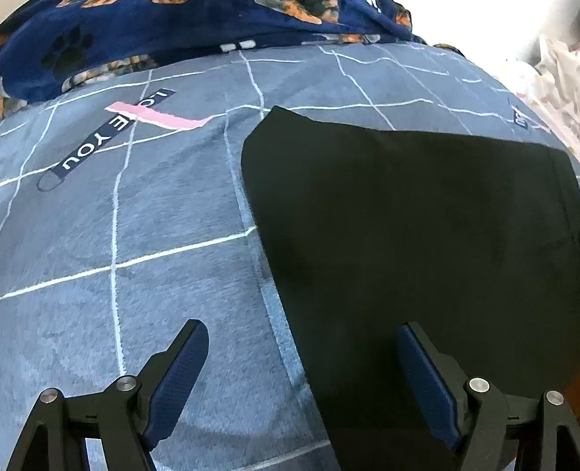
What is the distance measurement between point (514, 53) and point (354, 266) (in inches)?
45.59

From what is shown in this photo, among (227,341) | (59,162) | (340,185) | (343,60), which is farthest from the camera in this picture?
(343,60)

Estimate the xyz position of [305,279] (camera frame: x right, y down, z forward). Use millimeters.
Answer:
(8, 22, 147)

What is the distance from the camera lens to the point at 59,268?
0.147 metres

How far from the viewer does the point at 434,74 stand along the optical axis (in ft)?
1.291

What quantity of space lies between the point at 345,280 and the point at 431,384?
0.233ft

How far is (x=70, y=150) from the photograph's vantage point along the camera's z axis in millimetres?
207

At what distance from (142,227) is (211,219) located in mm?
46

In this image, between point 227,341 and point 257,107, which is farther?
point 257,107

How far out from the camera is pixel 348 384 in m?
0.119

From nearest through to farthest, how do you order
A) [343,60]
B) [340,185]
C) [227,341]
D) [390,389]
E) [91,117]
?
[390,389]
[227,341]
[340,185]
[91,117]
[343,60]

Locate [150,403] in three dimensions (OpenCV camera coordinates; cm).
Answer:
(-3.8, 4.5, 6.3)

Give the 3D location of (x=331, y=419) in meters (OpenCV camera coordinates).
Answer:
(0.019, 0.085, 0.116)

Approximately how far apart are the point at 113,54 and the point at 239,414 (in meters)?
0.397

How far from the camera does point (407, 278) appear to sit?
0.450 ft

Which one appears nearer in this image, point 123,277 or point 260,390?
point 260,390

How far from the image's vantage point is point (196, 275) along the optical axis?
15.8 centimetres

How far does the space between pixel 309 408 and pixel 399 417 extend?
44mm

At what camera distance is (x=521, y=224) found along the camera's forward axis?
0.158 meters

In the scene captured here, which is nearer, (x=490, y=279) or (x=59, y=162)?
(x=490, y=279)

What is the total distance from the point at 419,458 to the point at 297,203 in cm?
14.4

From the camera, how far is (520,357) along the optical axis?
116mm

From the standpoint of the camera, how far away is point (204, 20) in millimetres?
287
